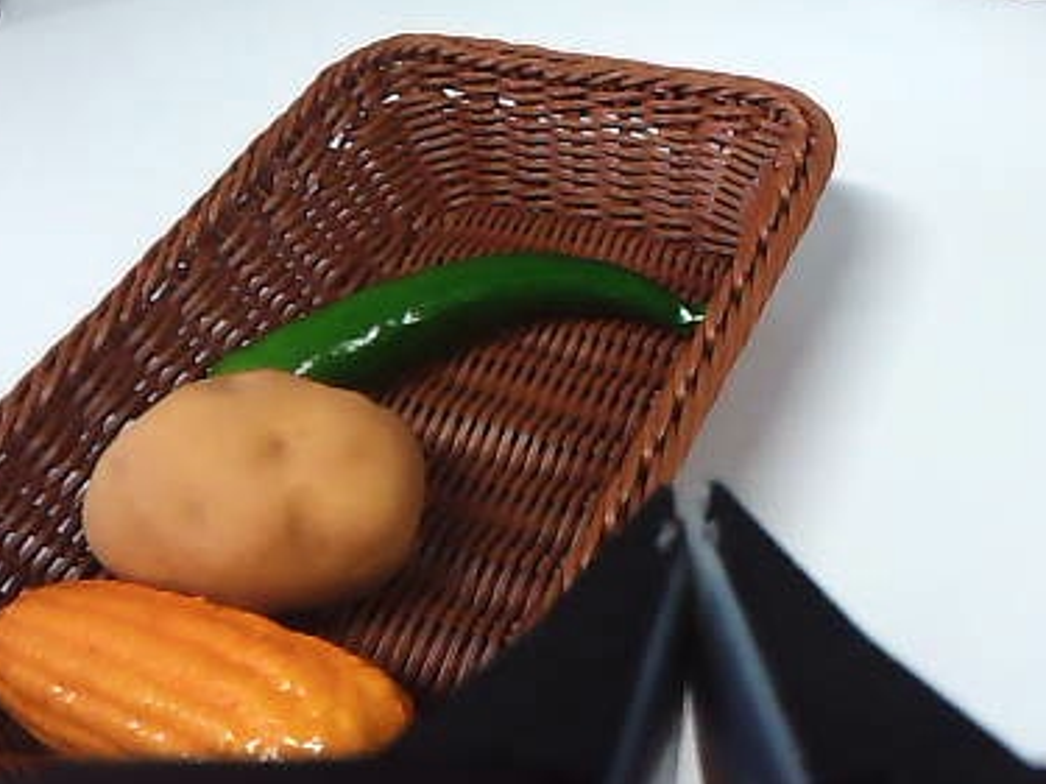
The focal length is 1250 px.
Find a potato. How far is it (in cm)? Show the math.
Position in the image: (263, 489)
Opposite edges: (107, 451), (416, 527)
Apparent span = sqrt((416 - 107)^2 + (527 - 451)^2) = 318 px
Physical span ≈ 8.5 cm
Depth = focal length * physical span / apparent span = 1250 * 8.5 / 318 = 33.4 cm
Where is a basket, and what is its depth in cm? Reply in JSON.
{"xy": [430, 152], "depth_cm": 48.1}
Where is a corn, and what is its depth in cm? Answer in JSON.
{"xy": [107, 668], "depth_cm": 30.2}
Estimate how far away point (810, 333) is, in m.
0.434
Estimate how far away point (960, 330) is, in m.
0.427
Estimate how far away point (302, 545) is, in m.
0.321
